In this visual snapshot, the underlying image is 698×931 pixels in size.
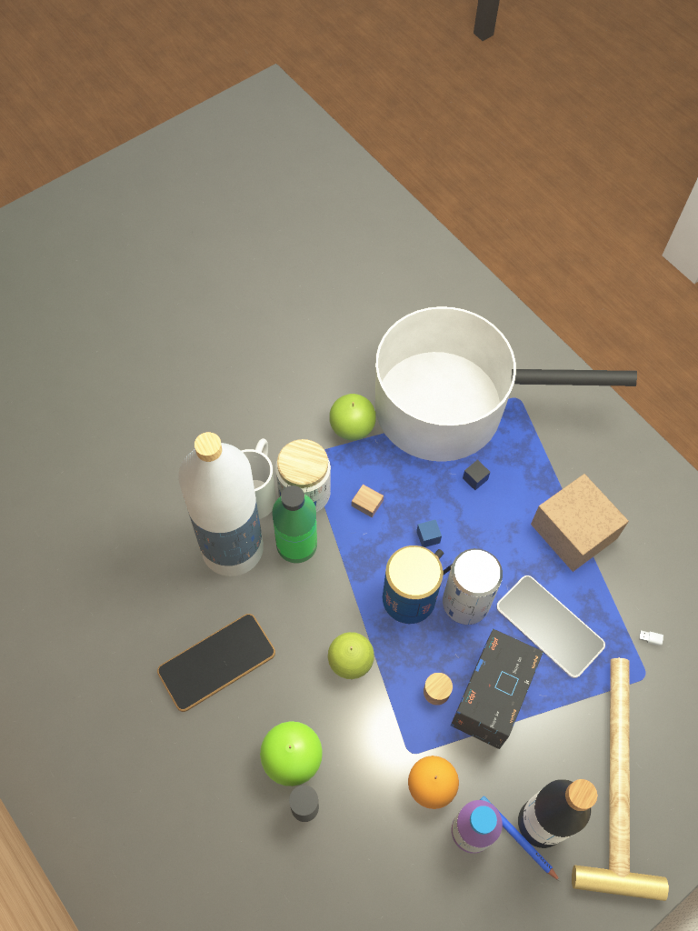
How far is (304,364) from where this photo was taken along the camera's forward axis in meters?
1.549

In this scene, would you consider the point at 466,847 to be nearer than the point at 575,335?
Yes

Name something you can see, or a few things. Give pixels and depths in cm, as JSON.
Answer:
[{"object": "pot", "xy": [455, 382], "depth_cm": 153.2}, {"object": "cylinder", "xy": [437, 688], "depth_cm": 129.0}]

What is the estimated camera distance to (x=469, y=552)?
1278 millimetres

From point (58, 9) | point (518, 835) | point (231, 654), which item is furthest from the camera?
point (58, 9)

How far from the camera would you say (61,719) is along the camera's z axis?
1.296 metres

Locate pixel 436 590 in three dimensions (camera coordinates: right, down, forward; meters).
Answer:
(0.113, 0.160, 1.274)

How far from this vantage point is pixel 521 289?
2.415 meters

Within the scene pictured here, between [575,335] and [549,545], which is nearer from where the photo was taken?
[549,545]

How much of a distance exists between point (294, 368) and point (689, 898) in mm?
953

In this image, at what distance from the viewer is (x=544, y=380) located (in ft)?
4.602

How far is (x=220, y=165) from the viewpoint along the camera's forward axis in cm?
173.1

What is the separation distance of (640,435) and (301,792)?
2.395 feet

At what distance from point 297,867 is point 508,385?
0.716 metres

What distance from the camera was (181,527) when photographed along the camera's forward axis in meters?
1.421

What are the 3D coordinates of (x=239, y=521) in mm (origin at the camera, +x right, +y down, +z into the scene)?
(-137, 70, 1240)

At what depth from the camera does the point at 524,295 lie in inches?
94.75

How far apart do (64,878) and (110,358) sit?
0.752m
